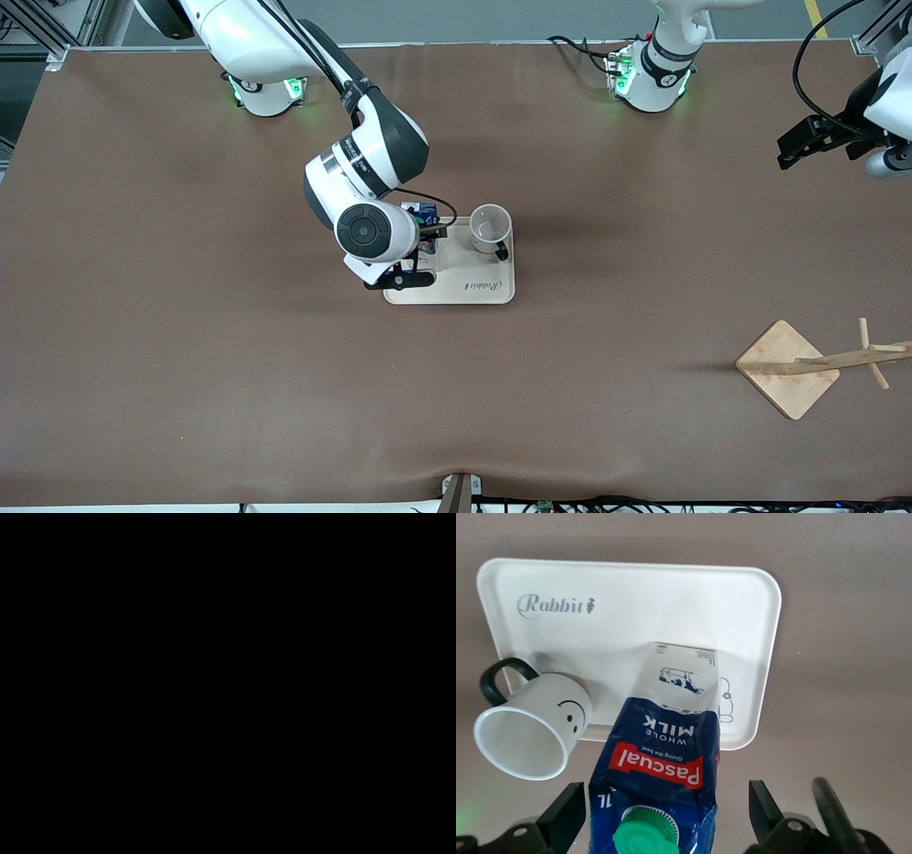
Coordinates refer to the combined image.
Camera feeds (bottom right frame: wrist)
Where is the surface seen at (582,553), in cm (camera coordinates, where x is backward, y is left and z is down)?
(-27.3, 10.1, -12.9)

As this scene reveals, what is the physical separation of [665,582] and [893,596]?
0.224 m

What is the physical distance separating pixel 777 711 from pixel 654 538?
9.38 inches

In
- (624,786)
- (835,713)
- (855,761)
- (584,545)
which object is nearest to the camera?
(624,786)

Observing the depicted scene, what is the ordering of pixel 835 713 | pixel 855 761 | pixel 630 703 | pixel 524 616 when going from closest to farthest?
pixel 630 703 < pixel 524 616 < pixel 835 713 < pixel 855 761

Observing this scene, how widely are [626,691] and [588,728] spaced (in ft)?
0.267

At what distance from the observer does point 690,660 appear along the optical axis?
0.279 metres

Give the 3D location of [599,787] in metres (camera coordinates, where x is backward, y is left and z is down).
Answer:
(-0.149, 0.046, 0.056)

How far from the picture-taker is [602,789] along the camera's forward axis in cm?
14.8

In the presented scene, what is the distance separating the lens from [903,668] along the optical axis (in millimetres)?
303

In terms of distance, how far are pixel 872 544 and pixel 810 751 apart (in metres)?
0.248

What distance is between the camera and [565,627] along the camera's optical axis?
0.307 meters

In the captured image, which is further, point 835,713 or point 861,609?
point 835,713

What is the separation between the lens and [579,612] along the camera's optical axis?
0.298m

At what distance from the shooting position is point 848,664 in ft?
1.002

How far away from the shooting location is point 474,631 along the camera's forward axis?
32.2cm

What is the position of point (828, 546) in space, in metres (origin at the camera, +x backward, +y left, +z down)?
(-0.253, -0.134, -0.127)

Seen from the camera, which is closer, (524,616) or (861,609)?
(861,609)

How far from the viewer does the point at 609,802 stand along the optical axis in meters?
0.146

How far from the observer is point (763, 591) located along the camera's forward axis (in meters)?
0.273

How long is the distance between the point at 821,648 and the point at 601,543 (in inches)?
9.91

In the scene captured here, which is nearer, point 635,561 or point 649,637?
point 635,561

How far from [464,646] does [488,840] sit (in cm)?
41.6
